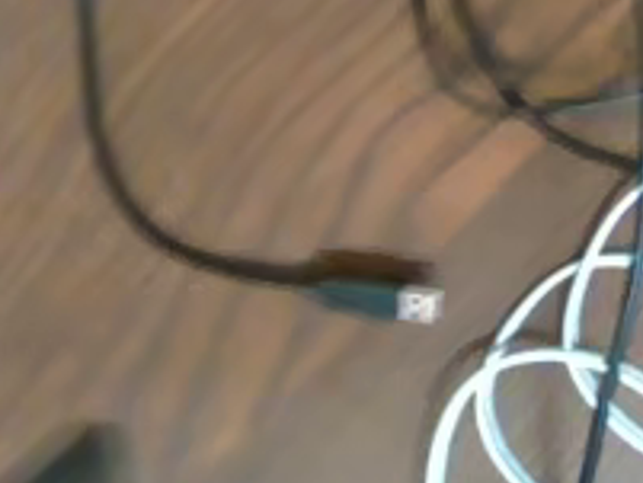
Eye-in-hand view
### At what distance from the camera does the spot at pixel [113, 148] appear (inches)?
About 15.0 in.

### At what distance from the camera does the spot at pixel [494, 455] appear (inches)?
About 14.4 in.

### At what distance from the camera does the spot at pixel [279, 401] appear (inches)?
About 14.7 in.

